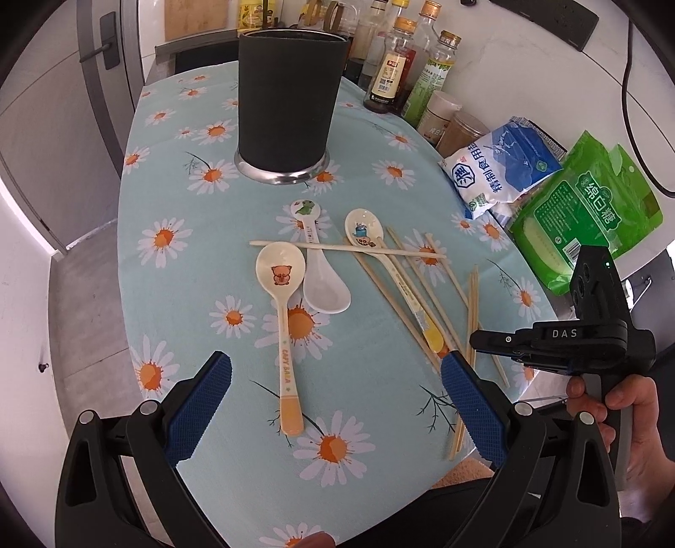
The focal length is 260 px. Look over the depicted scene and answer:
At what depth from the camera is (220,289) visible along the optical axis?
0.209 metres

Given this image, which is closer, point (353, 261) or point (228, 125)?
point (353, 261)

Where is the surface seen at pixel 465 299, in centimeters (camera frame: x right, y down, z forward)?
(13.5, 1.9, 25.4)

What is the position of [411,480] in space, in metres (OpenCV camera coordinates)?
(0.061, 0.166, 0.165)

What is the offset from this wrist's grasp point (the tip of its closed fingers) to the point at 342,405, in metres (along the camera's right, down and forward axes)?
(0.003, 0.061, 0.057)

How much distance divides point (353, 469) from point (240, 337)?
0.139 meters

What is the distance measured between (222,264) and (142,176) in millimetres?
193

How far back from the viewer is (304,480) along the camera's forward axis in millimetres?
153

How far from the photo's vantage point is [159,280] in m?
0.198

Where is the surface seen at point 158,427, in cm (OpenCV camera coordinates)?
(-5.7, 4.6, 5.7)

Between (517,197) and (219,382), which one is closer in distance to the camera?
(219,382)

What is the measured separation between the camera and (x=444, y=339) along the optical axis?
226 millimetres

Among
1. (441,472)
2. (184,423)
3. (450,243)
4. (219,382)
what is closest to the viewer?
(184,423)

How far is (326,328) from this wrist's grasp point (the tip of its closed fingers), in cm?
8.3

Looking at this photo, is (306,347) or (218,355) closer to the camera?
(218,355)

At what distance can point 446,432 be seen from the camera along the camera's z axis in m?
0.189

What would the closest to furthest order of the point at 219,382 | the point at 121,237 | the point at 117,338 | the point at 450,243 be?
the point at 219,382
the point at 121,237
the point at 450,243
the point at 117,338

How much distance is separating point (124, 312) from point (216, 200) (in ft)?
0.493

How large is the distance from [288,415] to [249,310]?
0.296ft

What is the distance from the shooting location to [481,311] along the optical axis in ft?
0.831

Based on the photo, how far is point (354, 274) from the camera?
0.241 metres

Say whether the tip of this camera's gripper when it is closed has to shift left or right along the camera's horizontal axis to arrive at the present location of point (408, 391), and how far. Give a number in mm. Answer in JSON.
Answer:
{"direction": "right", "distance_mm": 59}

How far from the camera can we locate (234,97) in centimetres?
36.1

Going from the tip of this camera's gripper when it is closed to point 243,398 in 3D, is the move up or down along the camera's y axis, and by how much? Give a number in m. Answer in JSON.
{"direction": "down", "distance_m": 0.054}

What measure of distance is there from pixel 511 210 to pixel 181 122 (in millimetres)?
535

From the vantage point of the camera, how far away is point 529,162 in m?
0.252

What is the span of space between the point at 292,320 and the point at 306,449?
0.105m
